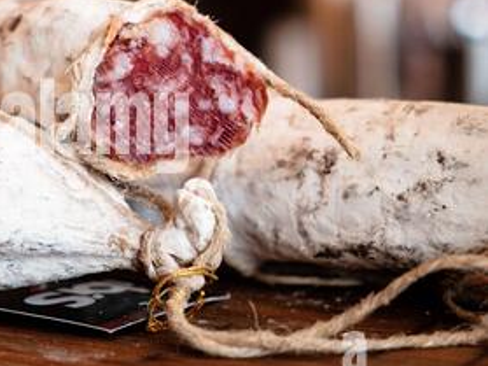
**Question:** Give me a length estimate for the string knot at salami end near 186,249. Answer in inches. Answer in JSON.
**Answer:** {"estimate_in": 1.9}

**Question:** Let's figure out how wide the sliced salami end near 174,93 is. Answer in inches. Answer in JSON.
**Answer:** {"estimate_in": 2.0}

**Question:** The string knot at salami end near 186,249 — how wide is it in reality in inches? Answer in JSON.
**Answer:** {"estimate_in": 0.9}

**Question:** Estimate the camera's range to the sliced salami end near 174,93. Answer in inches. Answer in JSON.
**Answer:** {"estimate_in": 22.5}

